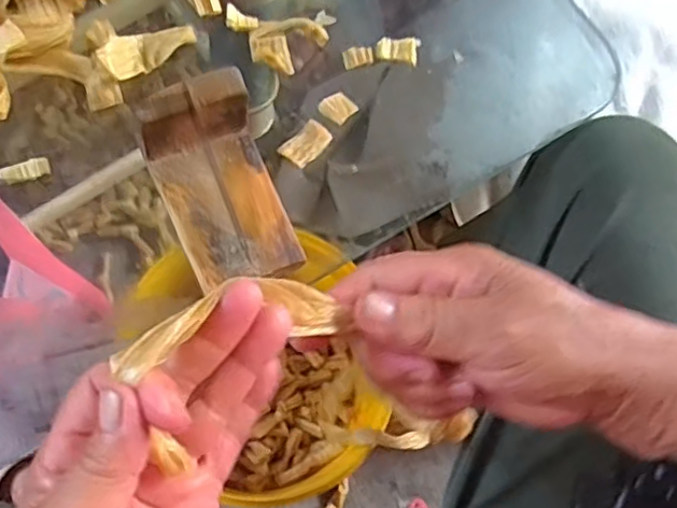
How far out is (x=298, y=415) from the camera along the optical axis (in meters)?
0.673

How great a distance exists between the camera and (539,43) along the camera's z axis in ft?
1.573

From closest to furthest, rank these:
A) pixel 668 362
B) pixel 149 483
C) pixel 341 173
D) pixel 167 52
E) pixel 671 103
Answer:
pixel 149 483 → pixel 668 362 → pixel 167 52 → pixel 671 103 → pixel 341 173

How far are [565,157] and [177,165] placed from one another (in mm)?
245

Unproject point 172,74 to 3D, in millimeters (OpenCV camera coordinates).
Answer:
(-224, -238, 914)

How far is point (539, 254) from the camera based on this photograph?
451mm

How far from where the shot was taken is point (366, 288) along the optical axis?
28.5 centimetres

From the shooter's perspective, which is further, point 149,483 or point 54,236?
point 54,236

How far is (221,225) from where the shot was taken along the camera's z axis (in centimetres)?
38.2

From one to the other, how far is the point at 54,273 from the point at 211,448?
0.461 meters

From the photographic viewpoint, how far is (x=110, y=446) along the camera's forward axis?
7.87 inches

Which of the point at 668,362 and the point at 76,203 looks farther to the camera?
the point at 76,203

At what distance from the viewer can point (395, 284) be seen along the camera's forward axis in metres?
0.284

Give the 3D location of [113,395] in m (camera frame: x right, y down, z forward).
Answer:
(-0.071, 0.044, 0.201)

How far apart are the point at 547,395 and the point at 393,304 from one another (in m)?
0.069

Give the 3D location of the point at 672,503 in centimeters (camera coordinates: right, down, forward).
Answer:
(13.9, 10.6, 29.8)

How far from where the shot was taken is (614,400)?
284mm

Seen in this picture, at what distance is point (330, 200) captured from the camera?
2.840 ft

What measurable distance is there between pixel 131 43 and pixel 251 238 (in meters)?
0.150

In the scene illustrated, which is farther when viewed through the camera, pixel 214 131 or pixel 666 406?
pixel 214 131

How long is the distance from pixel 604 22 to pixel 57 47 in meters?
0.591

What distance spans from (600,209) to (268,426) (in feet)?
1.209

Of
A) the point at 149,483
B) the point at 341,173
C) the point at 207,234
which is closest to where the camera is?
the point at 149,483
